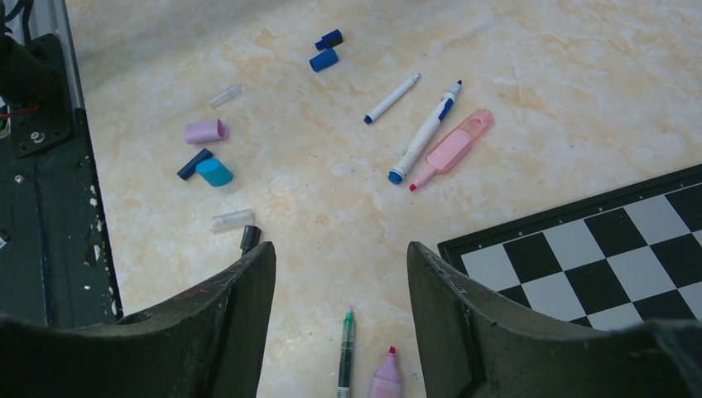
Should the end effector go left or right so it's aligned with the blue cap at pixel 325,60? Left
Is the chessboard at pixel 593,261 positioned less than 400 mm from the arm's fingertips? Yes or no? Yes
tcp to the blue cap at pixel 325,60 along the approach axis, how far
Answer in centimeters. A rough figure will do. 31 cm
